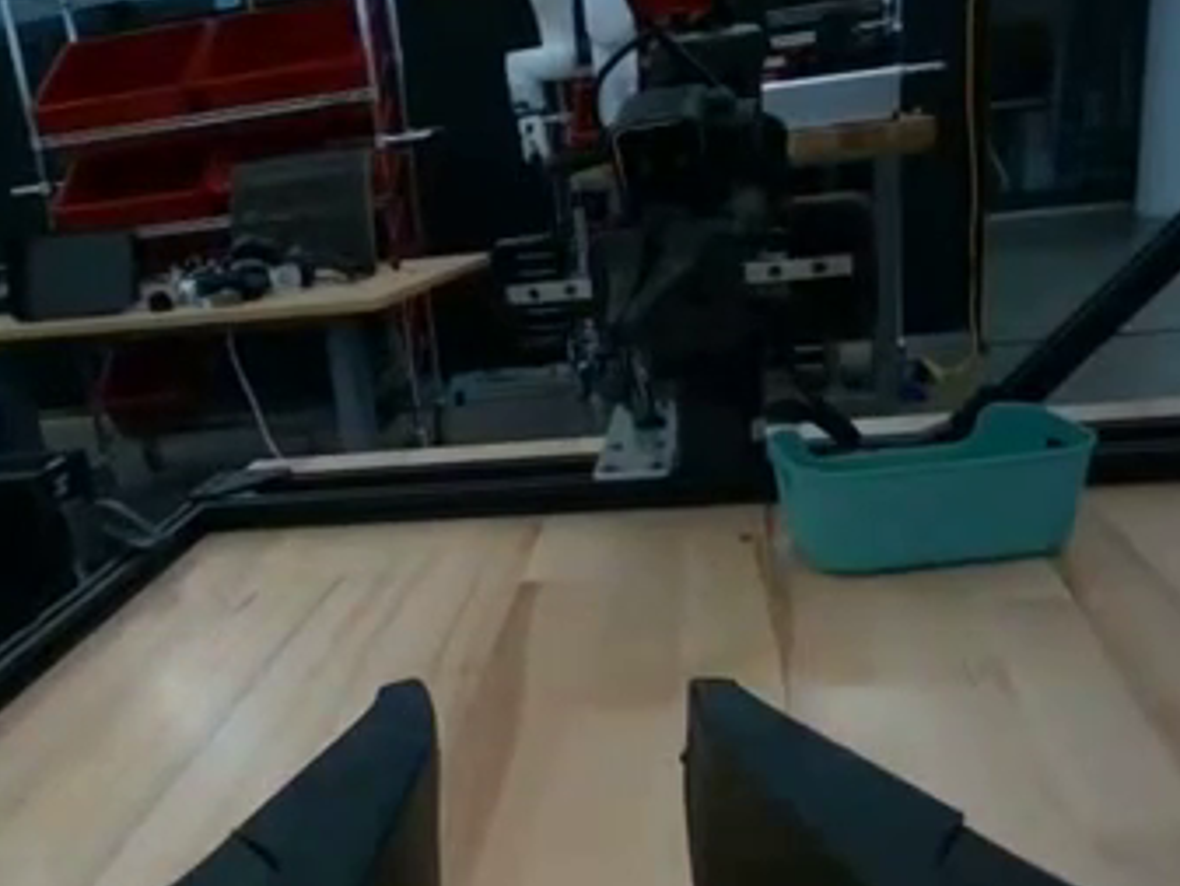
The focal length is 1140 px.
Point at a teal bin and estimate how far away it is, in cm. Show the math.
Pixel: (971, 499)
Edge pixels: (782, 506), (1088, 472)
Span in the image = sqrt((1088 - 782)^2 + (506 - 472)^2) = 308 px
Actual span ≈ 15.3 cm
Distance = focal length * actual span / span in the image = 1140 * 15.3 / 308 = 56.6 cm
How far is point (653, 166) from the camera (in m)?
0.555
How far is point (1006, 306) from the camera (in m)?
4.362
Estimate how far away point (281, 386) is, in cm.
349.2
